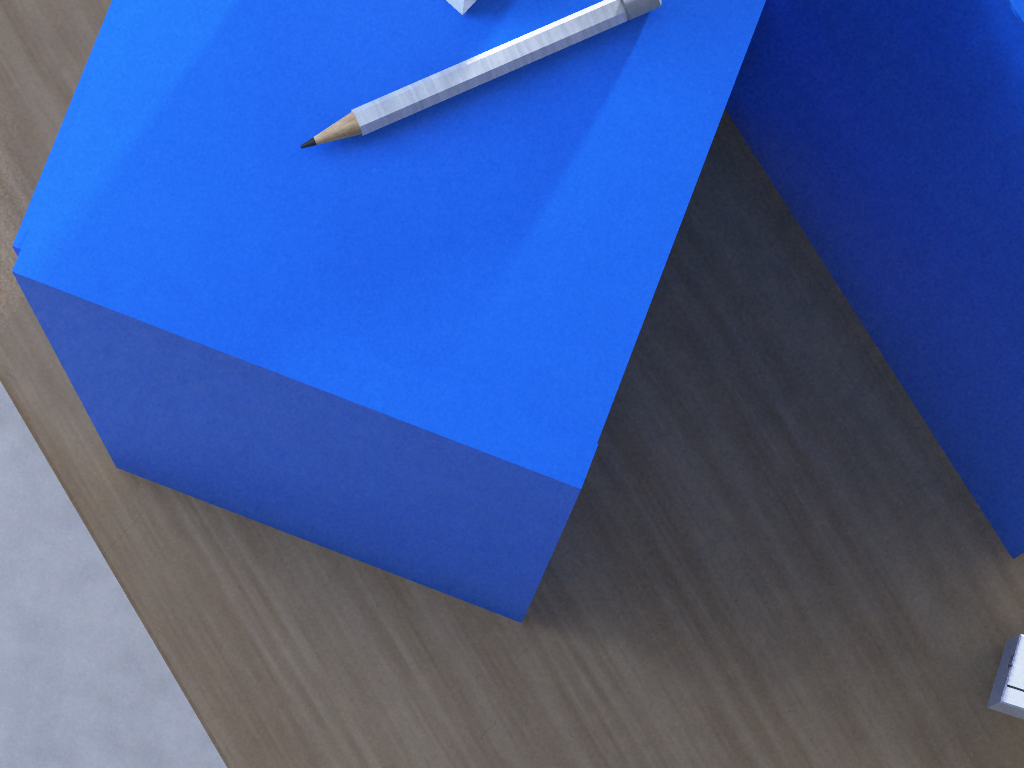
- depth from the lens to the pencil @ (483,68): 1.48 m
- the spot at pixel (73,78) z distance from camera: 2.10 m
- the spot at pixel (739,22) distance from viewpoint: 1.50 m
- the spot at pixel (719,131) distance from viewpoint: 2.11 m
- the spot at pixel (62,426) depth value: 2.07 m
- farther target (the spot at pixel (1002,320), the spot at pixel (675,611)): the spot at pixel (675,611)
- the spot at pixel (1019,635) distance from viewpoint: 2.03 m
